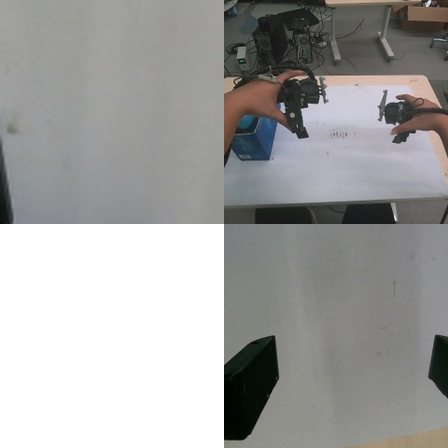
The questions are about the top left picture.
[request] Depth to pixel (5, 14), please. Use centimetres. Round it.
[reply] 32
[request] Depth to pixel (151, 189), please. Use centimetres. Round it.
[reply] 33
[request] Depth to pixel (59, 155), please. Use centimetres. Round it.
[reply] 33
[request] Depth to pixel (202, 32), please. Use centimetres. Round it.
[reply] 30
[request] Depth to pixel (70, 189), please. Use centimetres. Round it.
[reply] 34
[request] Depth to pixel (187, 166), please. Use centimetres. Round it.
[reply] 32
